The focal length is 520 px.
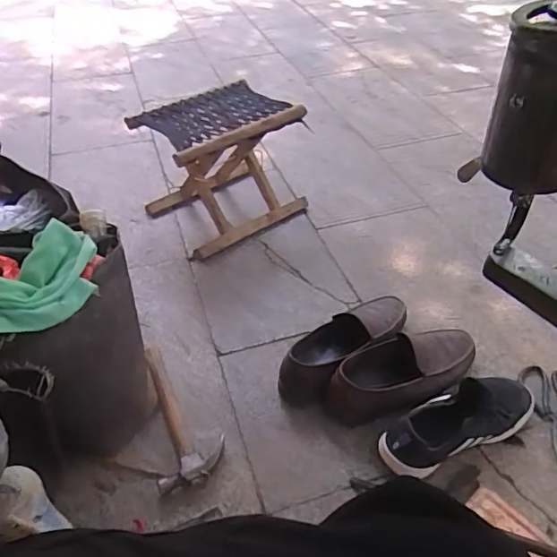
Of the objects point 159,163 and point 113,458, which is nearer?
point 113,458

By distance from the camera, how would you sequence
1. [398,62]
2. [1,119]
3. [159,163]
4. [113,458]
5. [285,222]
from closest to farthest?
[113,458], [285,222], [159,163], [1,119], [398,62]

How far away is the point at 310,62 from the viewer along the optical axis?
7.001ft

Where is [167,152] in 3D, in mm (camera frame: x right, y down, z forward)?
(-328, -370, 1525)

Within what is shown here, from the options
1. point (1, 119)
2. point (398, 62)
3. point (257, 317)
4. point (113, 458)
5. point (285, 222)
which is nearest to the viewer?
point (113, 458)

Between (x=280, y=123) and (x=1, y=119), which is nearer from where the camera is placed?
(x=280, y=123)

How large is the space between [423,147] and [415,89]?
43.8cm

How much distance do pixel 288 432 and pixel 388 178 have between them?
2.571 ft

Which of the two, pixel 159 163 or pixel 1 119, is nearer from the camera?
pixel 159 163

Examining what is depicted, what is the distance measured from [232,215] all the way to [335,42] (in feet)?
4.663

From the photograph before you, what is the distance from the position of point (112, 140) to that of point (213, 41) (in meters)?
1.127

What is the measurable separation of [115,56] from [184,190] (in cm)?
140.2

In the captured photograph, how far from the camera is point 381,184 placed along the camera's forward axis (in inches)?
52.31

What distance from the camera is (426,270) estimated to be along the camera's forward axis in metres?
1.052

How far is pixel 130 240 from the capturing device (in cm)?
119.1

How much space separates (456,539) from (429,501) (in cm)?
2.9

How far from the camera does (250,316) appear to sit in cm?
99.4

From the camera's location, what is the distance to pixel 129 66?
2.226 meters

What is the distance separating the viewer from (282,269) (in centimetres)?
108.7

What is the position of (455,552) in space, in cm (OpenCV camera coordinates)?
(9.3, 14.4, 27.2)

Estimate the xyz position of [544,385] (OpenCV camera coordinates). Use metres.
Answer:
(0.432, 0.173, 0.840)

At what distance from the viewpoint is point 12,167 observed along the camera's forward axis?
990mm

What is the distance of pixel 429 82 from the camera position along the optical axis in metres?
1.811
